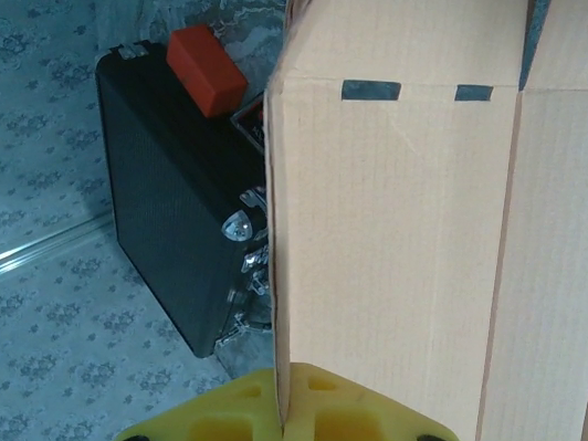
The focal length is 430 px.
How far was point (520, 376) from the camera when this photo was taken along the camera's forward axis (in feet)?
0.394

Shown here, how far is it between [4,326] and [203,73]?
0.581 metres

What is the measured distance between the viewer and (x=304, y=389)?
0.079 metres

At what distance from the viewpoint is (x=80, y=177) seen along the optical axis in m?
0.672

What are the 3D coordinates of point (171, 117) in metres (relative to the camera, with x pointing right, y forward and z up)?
(-0.091, 0.318, 0.076)

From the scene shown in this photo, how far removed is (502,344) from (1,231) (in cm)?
73.8

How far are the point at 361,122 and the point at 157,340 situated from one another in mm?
685

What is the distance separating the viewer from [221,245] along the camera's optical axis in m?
0.306

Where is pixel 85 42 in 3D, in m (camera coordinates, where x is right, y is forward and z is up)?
(-0.246, 0.499, 0.210)

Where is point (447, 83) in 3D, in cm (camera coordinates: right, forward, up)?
(3.3, 9.6, 3.0)

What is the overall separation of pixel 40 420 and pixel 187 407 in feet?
2.216

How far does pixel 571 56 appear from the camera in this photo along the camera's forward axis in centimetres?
9.4

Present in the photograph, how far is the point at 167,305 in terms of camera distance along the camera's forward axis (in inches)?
20.04

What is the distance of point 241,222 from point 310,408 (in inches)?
8.69

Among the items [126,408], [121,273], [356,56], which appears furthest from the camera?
[121,273]

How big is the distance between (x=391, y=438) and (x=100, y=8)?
520 millimetres

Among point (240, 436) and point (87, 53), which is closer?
point (240, 436)

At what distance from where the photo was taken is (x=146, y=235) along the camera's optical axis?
0.443 m

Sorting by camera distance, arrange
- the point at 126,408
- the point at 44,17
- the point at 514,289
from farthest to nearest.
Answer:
the point at 126,408 → the point at 44,17 → the point at 514,289

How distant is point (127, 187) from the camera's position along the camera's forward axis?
0.420 metres

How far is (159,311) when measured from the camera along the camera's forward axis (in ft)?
2.388

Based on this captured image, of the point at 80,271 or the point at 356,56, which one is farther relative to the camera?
the point at 80,271

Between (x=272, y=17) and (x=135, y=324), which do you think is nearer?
(x=272, y=17)
